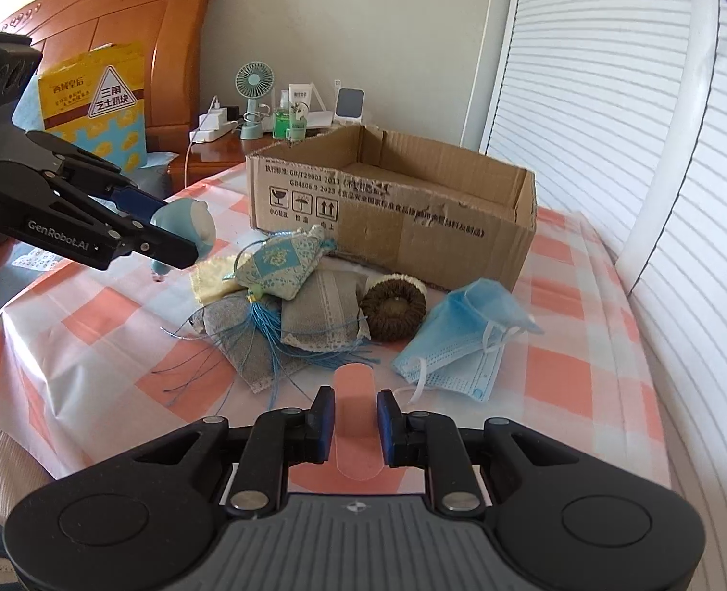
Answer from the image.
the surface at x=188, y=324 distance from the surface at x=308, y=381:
9.8 centimeters
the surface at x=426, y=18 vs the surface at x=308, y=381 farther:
the surface at x=426, y=18
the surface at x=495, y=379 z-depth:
22.0 centimeters
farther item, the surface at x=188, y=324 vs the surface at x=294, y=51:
the surface at x=294, y=51
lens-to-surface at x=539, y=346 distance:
24.9 centimeters
